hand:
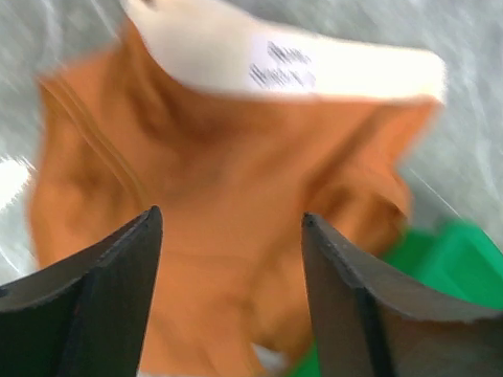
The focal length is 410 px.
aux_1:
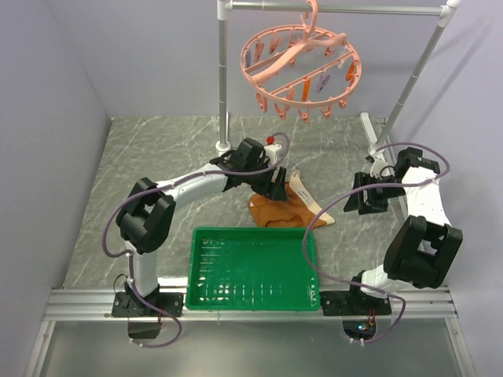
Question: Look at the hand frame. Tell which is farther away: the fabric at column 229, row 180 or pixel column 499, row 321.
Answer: The fabric at column 229, row 180 is farther.

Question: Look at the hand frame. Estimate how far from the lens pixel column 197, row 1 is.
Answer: It's about 21.5 centimeters away.

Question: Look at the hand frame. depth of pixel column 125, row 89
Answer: Approximately 20.9 centimeters.

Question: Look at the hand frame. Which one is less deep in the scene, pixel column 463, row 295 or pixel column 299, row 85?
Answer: The closer one is pixel column 299, row 85.

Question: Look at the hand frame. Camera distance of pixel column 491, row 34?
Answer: About 31.3 centimeters from the camera.

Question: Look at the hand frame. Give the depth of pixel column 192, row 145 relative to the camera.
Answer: Pixel column 192, row 145 sits about 23.0 centimeters away.

